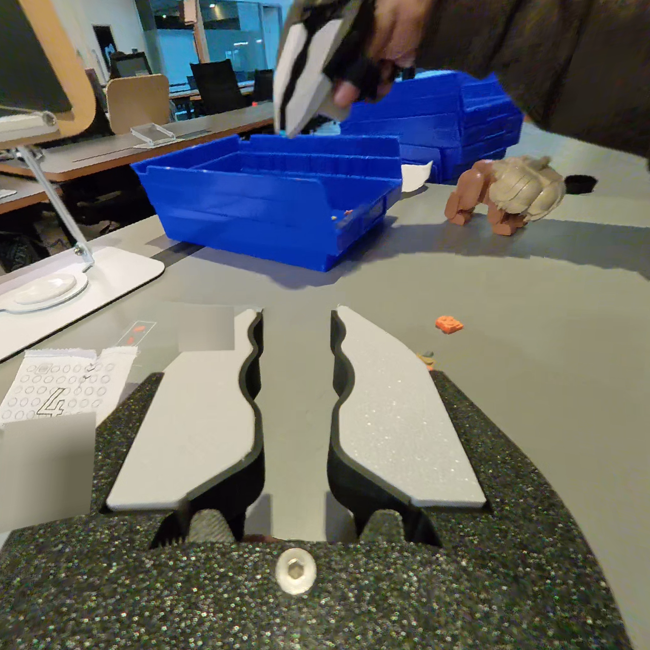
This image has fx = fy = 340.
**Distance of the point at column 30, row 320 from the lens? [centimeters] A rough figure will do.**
33 centimeters

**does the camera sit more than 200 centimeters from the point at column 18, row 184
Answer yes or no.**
no

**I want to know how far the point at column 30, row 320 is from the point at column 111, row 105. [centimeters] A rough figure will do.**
171 centimeters

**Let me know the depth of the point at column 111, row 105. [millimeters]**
1535 millimeters

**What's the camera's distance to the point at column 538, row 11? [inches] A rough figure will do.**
12 inches

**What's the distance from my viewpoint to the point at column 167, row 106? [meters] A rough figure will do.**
1.81 meters

